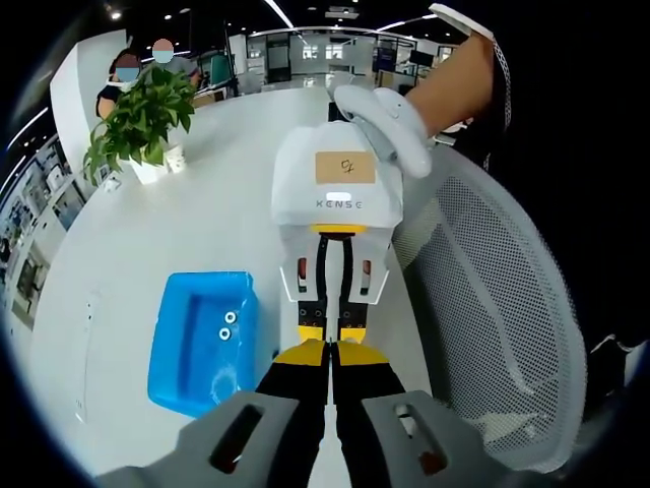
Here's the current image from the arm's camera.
When the tan square label and the blue container are compared by distance to the camera, the closer is the tan square label.
